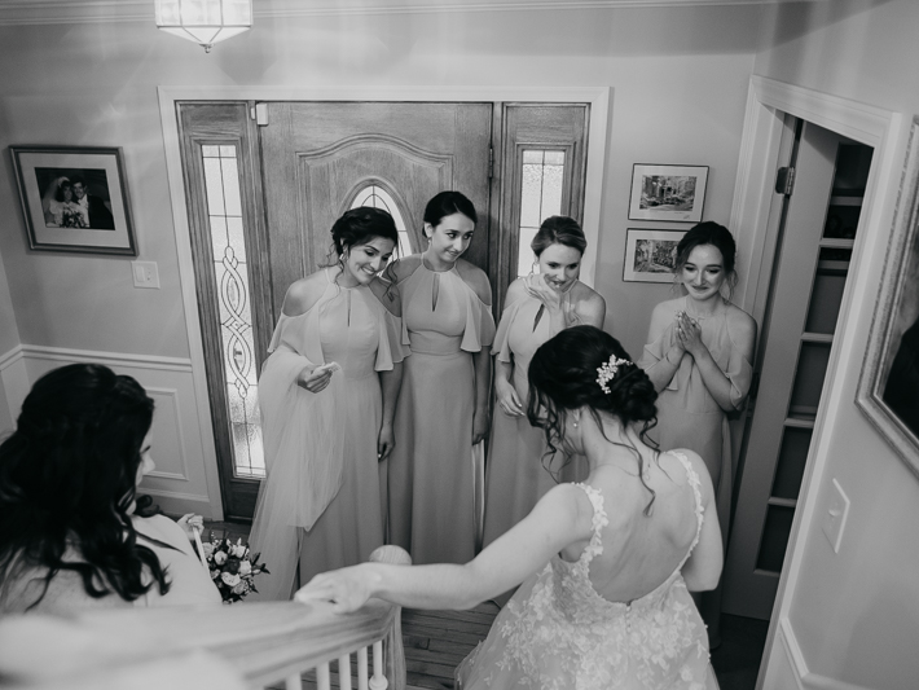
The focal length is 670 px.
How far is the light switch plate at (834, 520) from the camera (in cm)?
168.9
